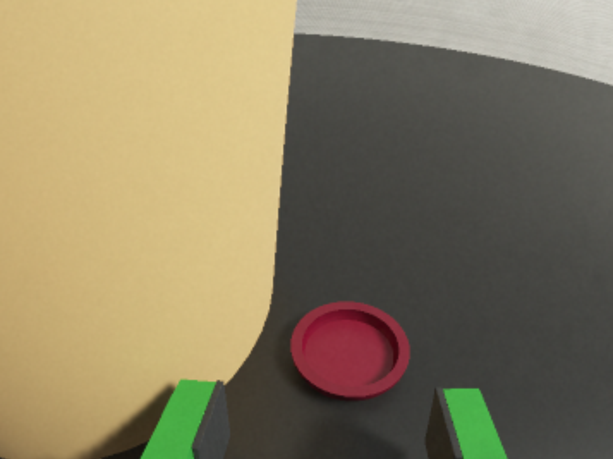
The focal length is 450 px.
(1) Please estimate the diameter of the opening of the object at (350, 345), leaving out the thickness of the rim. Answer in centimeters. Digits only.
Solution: 4.1
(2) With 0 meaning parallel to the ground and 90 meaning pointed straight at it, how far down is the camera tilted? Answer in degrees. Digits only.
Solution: 38
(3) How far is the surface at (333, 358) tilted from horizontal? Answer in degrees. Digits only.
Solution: 0
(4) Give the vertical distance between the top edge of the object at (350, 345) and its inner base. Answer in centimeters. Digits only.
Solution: 0.6
